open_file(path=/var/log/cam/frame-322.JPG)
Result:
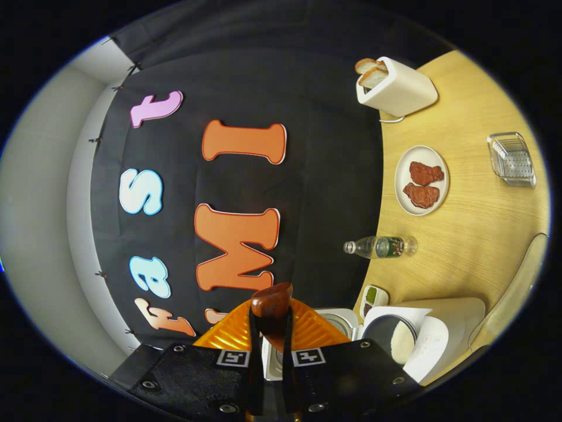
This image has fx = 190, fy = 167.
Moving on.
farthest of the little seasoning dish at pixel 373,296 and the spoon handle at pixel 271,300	The little seasoning dish
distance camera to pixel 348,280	0.670 m
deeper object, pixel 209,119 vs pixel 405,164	Pixel 209,119
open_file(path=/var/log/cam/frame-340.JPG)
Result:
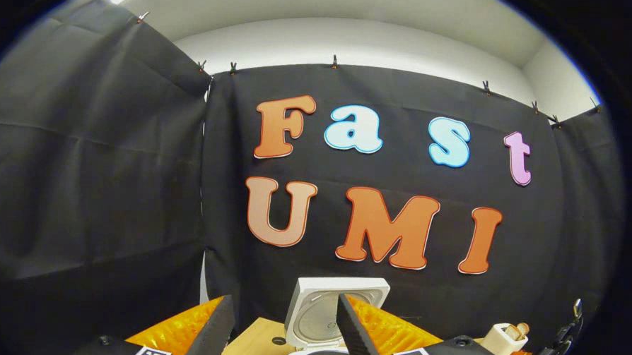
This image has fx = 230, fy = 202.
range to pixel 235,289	0.924 m
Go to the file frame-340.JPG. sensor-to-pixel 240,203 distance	0.965 m
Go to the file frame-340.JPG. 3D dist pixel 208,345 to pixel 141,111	0.842 m
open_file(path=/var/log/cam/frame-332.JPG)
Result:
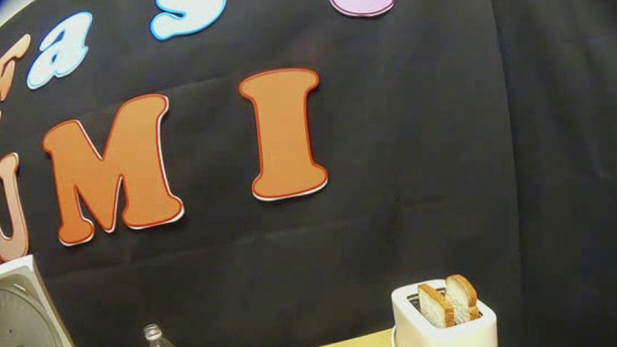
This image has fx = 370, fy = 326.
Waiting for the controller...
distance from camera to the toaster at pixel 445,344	0.380 m
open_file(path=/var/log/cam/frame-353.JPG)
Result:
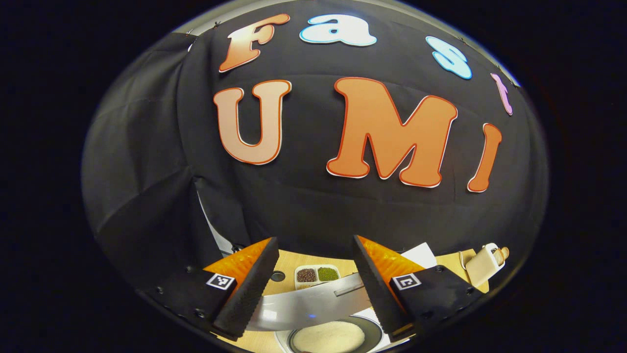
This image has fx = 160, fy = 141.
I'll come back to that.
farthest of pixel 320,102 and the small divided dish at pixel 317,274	The small divided dish at pixel 317,274
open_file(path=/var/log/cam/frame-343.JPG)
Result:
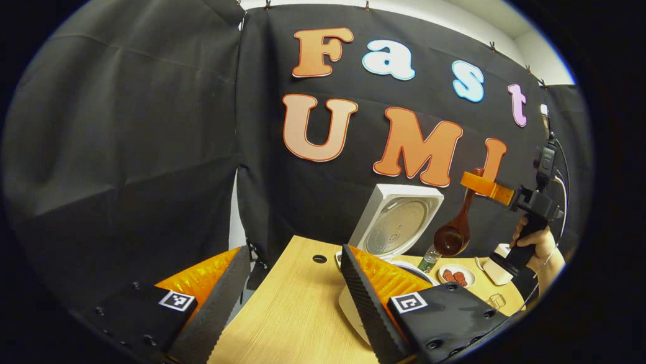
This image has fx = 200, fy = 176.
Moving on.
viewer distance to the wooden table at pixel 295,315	0.402 m
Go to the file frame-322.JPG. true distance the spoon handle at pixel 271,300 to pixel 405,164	0.580 m
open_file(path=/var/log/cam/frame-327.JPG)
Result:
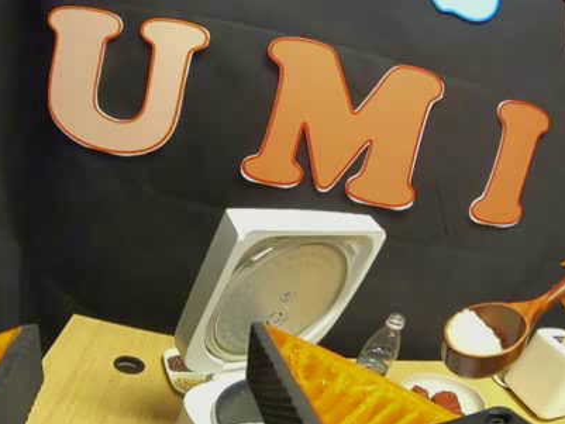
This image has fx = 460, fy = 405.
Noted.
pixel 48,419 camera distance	0.510 m
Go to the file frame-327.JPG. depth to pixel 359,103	0.816 m
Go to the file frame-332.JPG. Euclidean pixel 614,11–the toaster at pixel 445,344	0.798 m
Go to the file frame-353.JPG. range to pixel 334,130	0.378 m
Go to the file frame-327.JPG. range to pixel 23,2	0.697 m
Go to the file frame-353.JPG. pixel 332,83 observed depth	0.324 m
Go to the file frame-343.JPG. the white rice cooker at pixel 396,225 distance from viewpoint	0.448 m
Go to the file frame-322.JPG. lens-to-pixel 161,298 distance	0.612 m
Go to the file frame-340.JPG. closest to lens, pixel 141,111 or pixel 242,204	Pixel 141,111
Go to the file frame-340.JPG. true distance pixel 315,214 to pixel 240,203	0.358 m
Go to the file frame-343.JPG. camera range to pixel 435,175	0.740 m
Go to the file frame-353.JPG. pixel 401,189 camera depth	0.404 m
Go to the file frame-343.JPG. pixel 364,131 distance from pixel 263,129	0.453 m
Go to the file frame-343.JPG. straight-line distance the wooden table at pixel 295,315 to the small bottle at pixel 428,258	0.486 m
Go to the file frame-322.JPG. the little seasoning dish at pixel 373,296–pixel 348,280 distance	0.136 m
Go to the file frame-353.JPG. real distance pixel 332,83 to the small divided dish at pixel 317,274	0.660 m
